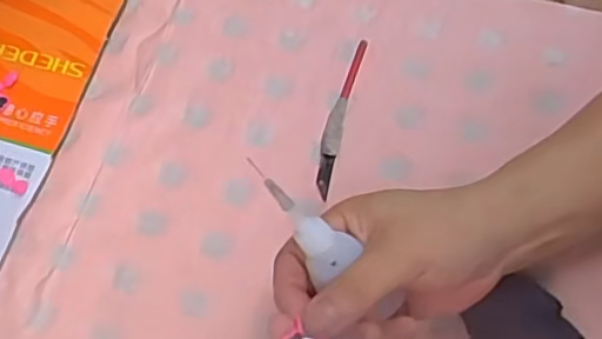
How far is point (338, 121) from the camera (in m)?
0.453
